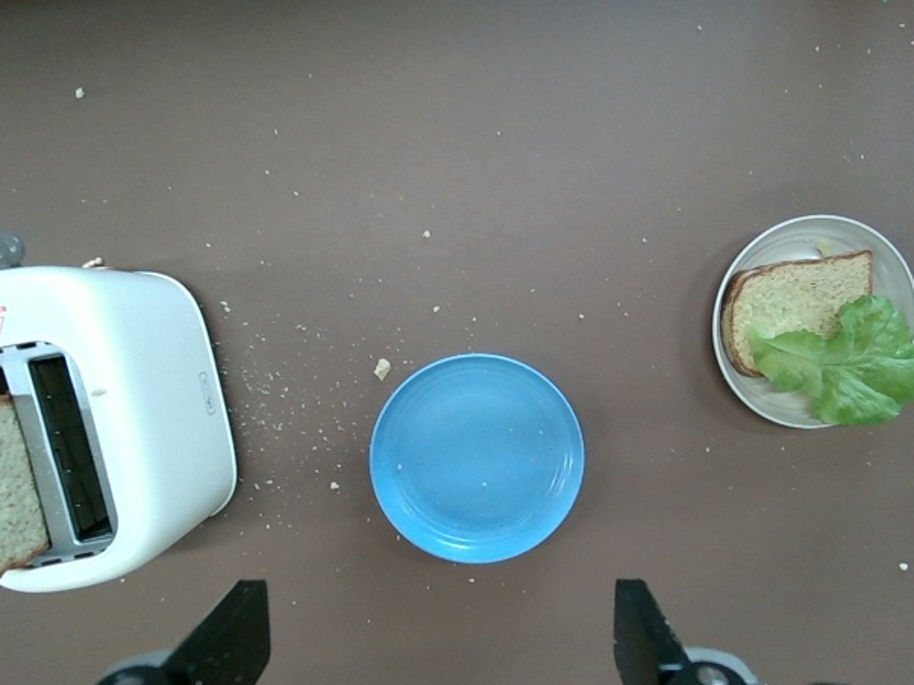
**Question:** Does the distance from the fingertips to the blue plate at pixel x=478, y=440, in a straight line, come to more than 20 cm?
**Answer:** yes

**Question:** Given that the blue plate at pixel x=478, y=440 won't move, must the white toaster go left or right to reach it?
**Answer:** right

